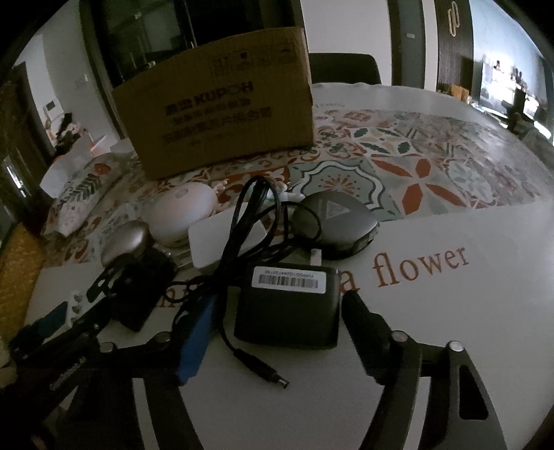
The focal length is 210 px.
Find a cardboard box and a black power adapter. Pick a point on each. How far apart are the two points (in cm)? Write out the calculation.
Cardboard box: at (235, 96), depth: about 18.2 cm
Black power adapter: at (287, 303), depth: about 9.9 cm
Gap across the image: about 18.5 cm
Depth gap = 18.2 - 9.9 = 8.3 cm
Straight-line distance = sqrt(gap across the image^2 + depth gap^2) = sqrt(18.5^2 + 8.3^2) = 20.3 cm
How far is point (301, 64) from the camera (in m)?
0.160
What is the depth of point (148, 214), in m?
0.216
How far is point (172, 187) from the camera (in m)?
0.243
